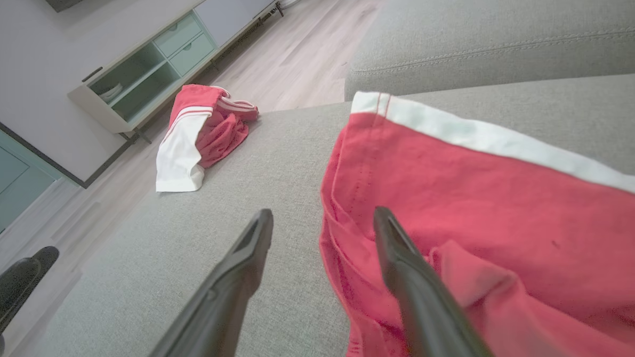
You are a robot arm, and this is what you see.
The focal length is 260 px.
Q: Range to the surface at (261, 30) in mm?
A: 2851 mm
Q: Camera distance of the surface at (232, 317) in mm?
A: 66 mm
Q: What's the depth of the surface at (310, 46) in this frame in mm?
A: 1808 mm
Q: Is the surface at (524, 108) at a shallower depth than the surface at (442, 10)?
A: yes
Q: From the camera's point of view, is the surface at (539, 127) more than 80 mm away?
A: yes
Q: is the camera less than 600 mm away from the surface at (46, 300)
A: no
